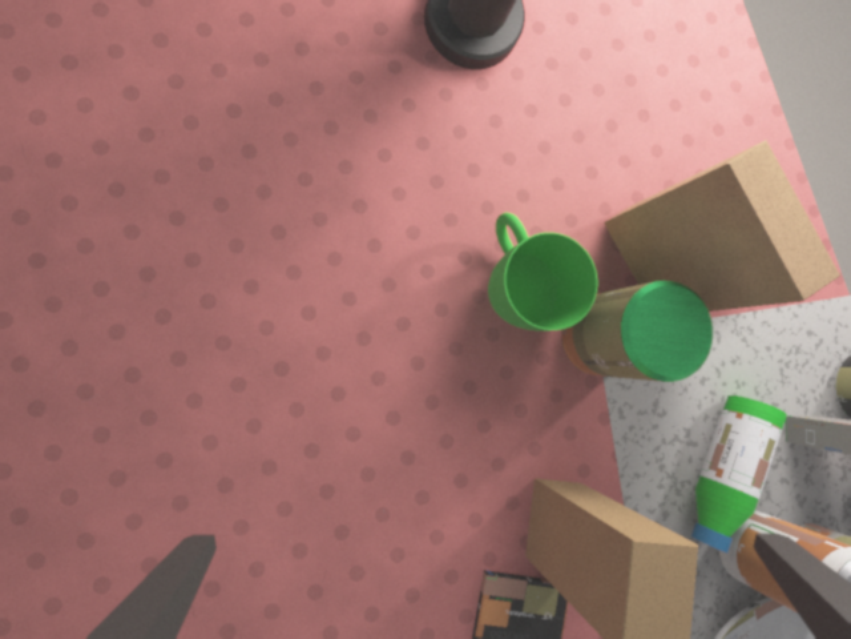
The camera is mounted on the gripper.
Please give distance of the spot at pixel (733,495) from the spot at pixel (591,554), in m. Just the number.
0.18
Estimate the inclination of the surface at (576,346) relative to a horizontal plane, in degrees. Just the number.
90
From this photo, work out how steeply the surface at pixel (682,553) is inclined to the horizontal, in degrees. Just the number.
1
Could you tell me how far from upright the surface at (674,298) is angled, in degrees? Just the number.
90
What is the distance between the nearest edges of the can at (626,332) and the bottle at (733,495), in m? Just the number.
0.10
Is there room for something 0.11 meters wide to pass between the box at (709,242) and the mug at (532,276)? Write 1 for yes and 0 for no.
0
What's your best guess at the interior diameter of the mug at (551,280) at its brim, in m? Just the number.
0.08
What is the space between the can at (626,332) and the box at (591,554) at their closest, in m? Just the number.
0.10
